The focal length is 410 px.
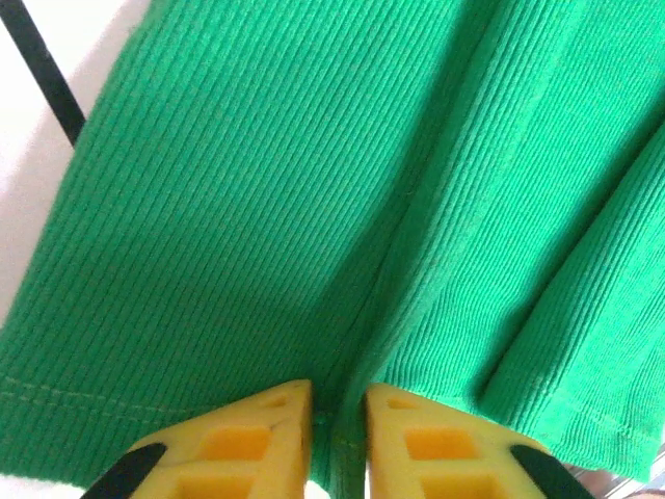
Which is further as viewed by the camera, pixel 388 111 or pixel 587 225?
pixel 587 225

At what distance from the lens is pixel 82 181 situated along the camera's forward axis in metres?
0.068

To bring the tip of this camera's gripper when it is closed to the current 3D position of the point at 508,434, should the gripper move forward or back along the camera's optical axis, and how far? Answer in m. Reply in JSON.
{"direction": "back", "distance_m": 0.026}

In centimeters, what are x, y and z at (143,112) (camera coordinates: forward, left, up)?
(6.7, 3.1, 2.3)

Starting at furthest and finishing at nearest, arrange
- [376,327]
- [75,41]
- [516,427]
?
[516,427] > [376,327] > [75,41]

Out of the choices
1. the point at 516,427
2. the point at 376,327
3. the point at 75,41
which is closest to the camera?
the point at 75,41

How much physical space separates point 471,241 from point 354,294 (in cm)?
2.9

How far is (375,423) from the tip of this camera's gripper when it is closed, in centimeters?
2.2

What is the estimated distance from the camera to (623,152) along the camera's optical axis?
102mm

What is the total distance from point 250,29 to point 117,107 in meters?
0.025

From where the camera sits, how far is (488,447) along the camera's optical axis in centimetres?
6.4

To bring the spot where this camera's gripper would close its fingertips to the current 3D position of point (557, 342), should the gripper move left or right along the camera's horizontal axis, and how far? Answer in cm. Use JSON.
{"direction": "right", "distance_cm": 5.5}

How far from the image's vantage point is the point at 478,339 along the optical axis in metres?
0.103

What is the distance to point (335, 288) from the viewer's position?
0.278ft

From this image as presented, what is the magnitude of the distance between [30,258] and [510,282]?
10.2 centimetres

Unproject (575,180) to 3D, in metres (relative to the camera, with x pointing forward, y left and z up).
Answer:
(0.099, -0.060, 0.017)

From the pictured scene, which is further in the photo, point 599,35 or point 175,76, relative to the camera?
point 599,35

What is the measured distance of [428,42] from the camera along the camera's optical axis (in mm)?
76

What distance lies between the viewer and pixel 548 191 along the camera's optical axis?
9.7 centimetres

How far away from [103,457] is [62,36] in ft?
0.246

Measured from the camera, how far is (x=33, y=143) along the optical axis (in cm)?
6.7

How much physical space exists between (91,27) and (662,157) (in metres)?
0.123

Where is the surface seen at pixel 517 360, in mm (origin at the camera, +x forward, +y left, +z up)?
(106, -48, -28)

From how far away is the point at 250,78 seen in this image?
7.0cm

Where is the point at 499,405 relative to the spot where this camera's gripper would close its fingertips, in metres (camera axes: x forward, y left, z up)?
(0.013, -0.043, -0.006)

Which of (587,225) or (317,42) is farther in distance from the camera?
(587,225)
